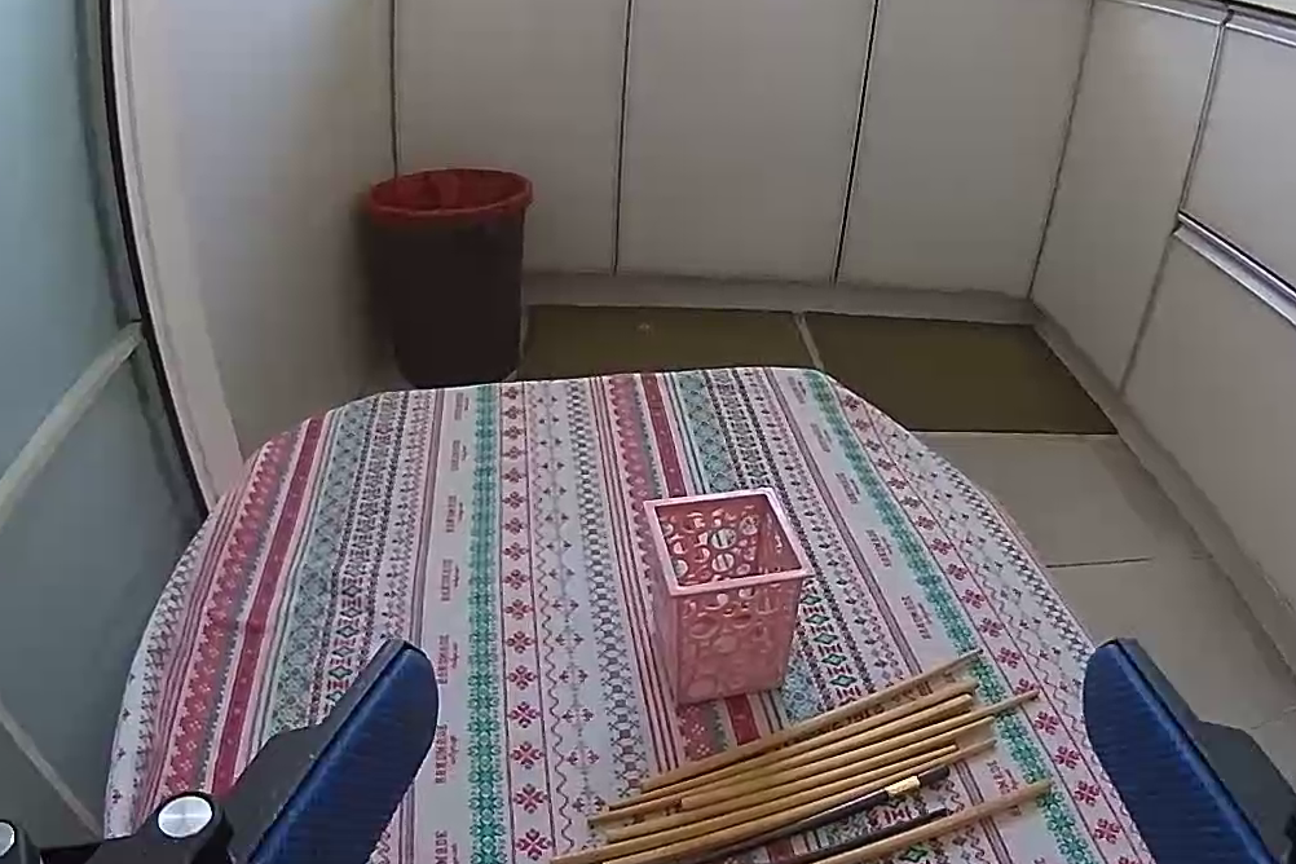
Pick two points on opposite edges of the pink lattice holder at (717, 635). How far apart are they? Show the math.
Real span ~ 11.8 cm
Edges: (721, 492), (741, 692)
Span in the image = sqrt((741 - 721)**2 + (692 - 492)**2) = 201 px
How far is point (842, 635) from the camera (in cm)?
50.6
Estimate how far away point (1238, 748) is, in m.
0.080
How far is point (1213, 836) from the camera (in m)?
0.073
